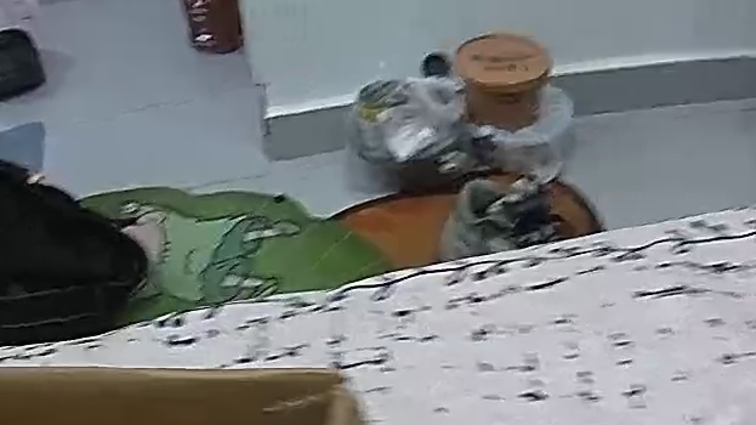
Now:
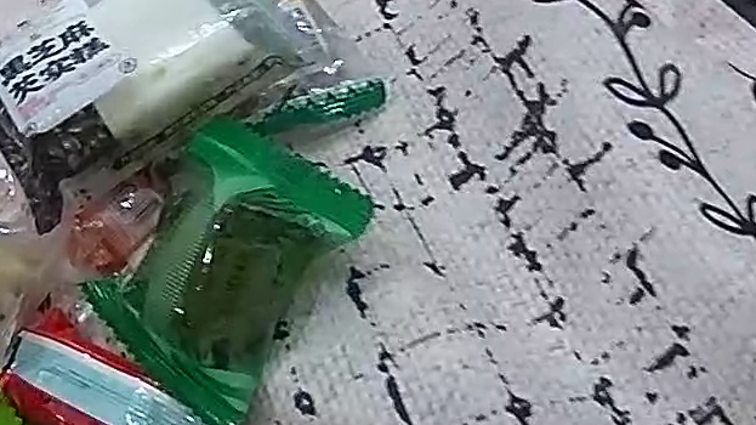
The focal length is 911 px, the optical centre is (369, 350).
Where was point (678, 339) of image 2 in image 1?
out of view
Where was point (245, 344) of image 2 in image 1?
out of view
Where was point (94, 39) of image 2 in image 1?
out of view
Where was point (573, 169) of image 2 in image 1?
out of view
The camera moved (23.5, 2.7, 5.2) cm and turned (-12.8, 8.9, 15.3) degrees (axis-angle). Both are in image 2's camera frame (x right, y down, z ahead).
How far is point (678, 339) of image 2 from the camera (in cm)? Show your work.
In image 1: out of view, so can't triangulate
Estimated depth ~ 17.4 cm
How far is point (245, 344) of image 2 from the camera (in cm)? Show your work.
In image 1: out of view, so can't triangulate
Estimated depth ~ 19.0 cm
